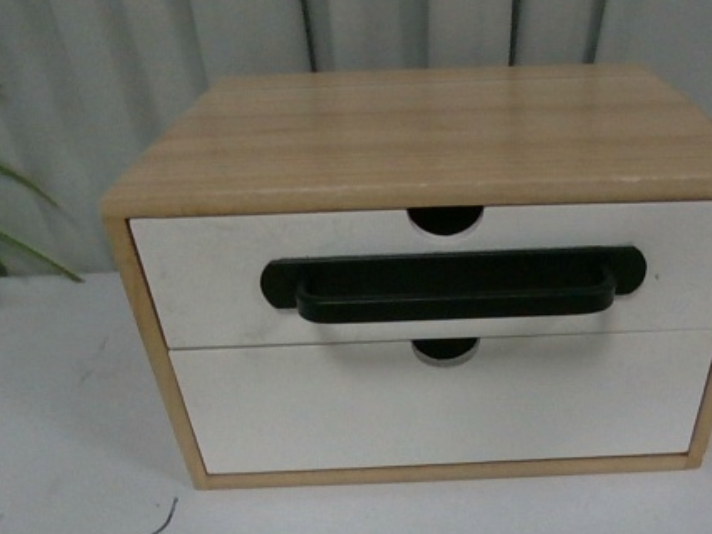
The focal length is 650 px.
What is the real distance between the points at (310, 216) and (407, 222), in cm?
5.1
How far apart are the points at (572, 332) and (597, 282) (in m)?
0.045
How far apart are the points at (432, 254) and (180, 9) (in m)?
0.375
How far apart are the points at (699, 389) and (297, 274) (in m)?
0.264
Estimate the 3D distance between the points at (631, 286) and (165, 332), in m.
0.257
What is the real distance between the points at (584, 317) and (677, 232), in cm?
6.7
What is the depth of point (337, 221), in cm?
33.1
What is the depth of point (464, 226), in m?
0.346
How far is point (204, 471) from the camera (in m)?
0.433
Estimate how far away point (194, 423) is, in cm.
40.4
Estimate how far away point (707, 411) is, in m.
0.419
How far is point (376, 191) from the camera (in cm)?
32.8
